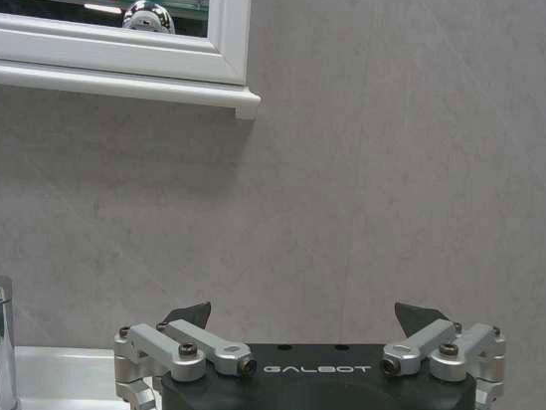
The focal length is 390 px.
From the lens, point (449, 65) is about 59.4 centimetres away.
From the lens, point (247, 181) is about 59.1 centimetres away.
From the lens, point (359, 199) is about 61.0 centimetres away.
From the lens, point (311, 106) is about 58.8 centimetres away.
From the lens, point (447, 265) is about 62.9 centimetres away.
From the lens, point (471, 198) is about 62.1 centimetres away.
